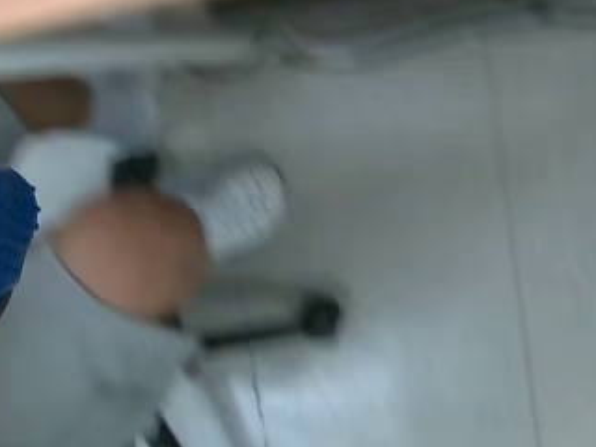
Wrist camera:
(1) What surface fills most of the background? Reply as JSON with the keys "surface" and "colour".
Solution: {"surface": "floor", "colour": "pale grey"}
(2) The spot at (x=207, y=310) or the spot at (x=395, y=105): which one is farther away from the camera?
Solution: Given the spot at (x=207, y=310) and the spot at (x=395, y=105), the farther one from the lens is the spot at (x=207, y=310).
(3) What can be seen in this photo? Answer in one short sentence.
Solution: There is a person's bare knee, grey clothing, a white shoe, a dark wheel-like part, some cables and something blue at the left edge.
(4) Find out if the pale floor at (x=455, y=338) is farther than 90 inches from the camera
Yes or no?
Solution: No.
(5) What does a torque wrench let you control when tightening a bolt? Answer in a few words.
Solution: How tightly it is turned
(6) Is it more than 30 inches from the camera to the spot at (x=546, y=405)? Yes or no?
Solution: Yes.
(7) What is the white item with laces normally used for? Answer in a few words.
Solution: Wearing on a foot
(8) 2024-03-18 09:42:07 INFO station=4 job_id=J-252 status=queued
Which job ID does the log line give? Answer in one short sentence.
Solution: The job ID in the log line is J-252.
